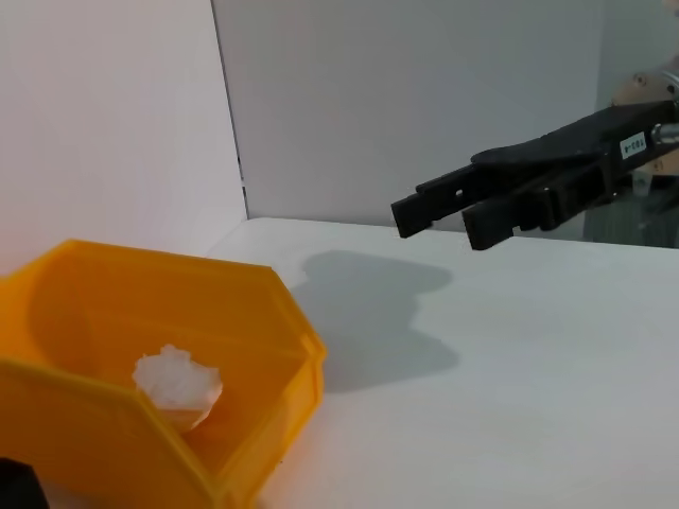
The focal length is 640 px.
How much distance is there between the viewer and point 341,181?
751mm

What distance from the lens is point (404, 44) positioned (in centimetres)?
65.7

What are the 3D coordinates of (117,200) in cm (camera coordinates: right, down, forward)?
(-19.3, -5.1, 58.4)

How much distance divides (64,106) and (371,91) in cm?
31.2

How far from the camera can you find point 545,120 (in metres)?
0.662

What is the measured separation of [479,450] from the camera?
433 mm

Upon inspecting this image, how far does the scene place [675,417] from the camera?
443mm

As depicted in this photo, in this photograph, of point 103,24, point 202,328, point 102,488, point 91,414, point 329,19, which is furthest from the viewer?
point 329,19

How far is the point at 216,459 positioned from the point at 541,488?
0.211m

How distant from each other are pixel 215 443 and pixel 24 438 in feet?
0.400

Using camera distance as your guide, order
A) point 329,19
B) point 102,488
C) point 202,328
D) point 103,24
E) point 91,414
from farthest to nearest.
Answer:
point 329,19
point 103,24
point 202,328
point 102,488
point 91,414

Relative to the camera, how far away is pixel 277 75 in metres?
0.708

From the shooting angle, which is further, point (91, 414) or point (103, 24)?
point (103, 24)

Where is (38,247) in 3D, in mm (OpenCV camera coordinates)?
(-228, -7, 508)

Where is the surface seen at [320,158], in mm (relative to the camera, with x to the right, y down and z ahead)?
(-13, -114, 743)

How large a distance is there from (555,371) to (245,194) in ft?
1.436

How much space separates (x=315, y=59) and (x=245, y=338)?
0.355 metres

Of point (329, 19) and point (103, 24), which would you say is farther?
point (329, 19)

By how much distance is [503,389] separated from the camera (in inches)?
19.05

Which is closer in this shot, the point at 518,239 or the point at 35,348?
the point at 35,348

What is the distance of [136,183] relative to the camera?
23.83 inches

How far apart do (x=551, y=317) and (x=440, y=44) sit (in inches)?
11.47

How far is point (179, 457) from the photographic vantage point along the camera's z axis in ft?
1.090
